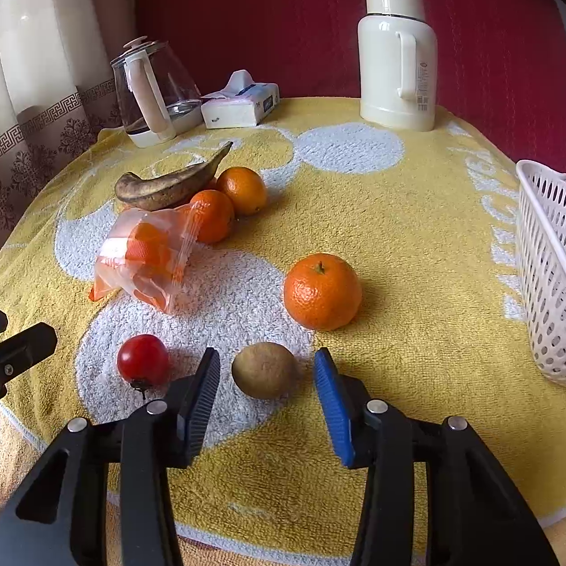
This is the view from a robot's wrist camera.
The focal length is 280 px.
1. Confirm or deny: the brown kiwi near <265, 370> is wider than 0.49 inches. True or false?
true
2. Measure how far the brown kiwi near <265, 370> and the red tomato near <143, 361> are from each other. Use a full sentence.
From the brown kiwi near <265, 370> to the red tomato near <143, 361> it is 2.4 inches.
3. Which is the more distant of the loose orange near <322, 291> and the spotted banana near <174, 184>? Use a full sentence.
Between the loose orange near <322, 291> and the spotted banana near <174, 184>, the greater distance from the camera belongs to the spotted banana.
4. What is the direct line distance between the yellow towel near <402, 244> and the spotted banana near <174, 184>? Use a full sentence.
The direct distance between the yellow towel near <402, 244> and the spotted banana near <174, 184> works out to 6.6 inches.
